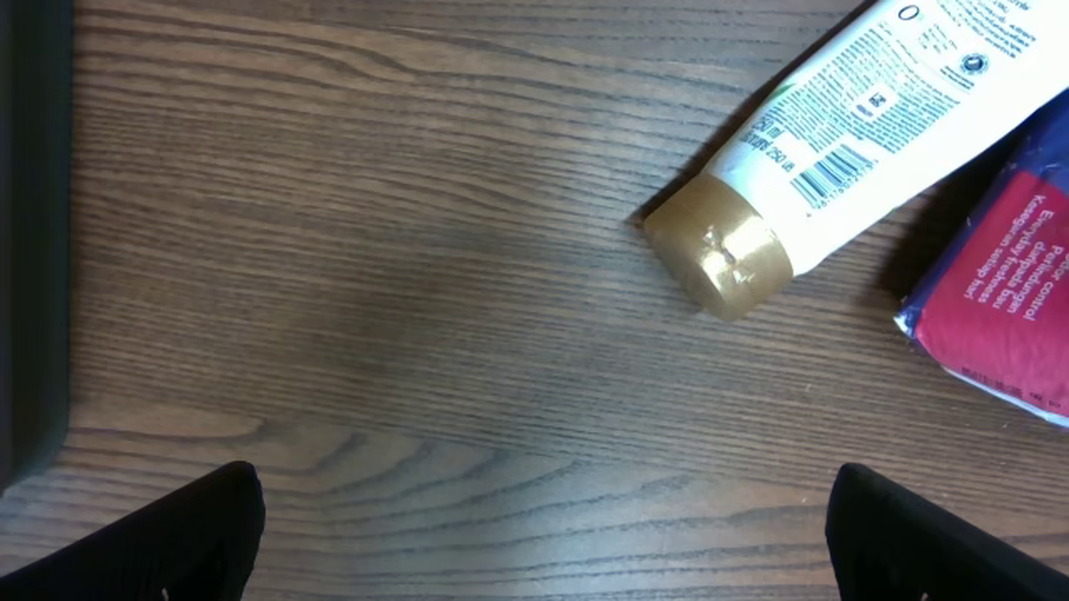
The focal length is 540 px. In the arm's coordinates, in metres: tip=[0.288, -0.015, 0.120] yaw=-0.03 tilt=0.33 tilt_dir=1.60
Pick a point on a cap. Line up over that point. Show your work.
Cap: at (722, 251)
Spot straight below the gripper: (540, 342)
Gap right in the image ≈ 0.057 m
Gap up in the image ≈ 0.040 m
Image right, in the arm's axes = (cos(yaw), sin(yaw)) = (cos(-0.03), sin(-0.03)) = (1.000, -0.030)
Image up, in the arm's axes = (-sin(yaw), cos(yaw)) = (0.030, 1.000)
Move = gap right × image right + gap up × image up = 0.057 × (1.000, -0.030) + 0.040 × (0.030, 1.000) = (0.058, 0.038) m
Target = tip + move = (0.288, -0.015) + (0.058, 0.038) = (0.346, 0.023) m
Length of the move = √(0.058² + 0.038²) = 0.069 m
Lined up before moving (within 0.02 m)? 0.069 ≥ 0.02, so no
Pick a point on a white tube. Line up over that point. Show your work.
White tube: at (941, 69)
Spot straight below the gripper: (540, 342)
Gap right in the image ≈ 0.126 m
Gap up in the image ≈ 0.099 m
Image right, in the arm's axes = (cos(yaw), sin(yaw)) = (cos(-0.03), sin(-0.03)) = (1.000, -0.030)
Image up, in the arm's axes = (-sin(yaw), cos(yaw)) = (0.030, 1.000)
Move = gap right × image right + gap up × image up = 0.126 × (1.000, -0.030) + 0.099 × (0.030, 1.000) = (0.129, 0.095) m
Target = tip + move = (0.288, -0.015) + (0.129, 0.095) = (0.417, 0.080) m
Length of the move = √(0.129² + 0.095²) = 0.160 m
Lined up before moving (within 0.02 m)? 0.160 ≥ 0.02, so no
